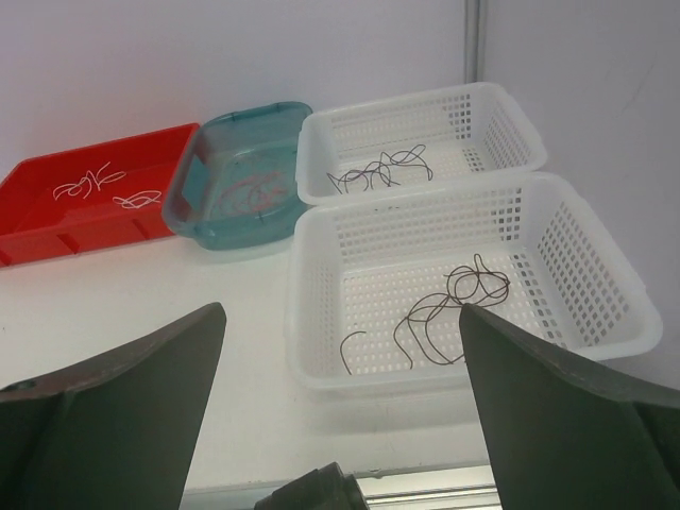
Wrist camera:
1. how far away is point (613,347) from the camera in this shot
No need to be exact.
38 centimeters
2. Say whether point (323,168) is located less than 50 centimeters from the camera that shot this.
no
3. Checking: how far is point (318,58) from my camera right now? No need to be exact.
82 centimeters
4. In this picture, how far from the camera is point (303,105)? No need to be exact.
85 centimeters
5. Tell me the distance from the viewpoint to point (315,32). No need to be exact.
78 centimeters
